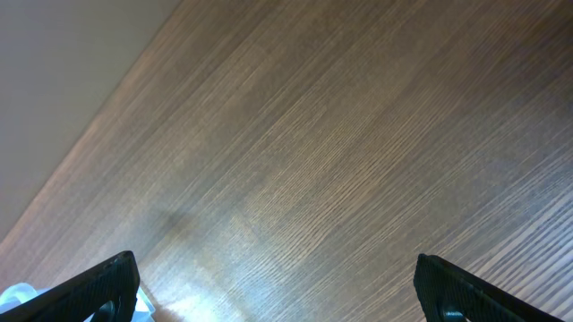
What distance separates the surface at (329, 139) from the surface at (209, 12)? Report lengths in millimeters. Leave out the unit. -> 267
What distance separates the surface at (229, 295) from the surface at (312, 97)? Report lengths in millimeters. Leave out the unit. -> 266
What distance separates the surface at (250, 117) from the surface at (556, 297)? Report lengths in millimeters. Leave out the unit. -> 360
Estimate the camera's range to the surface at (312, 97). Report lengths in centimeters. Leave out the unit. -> 35.8
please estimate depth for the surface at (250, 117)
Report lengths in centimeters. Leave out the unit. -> 38.3
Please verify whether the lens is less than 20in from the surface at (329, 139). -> Yes.
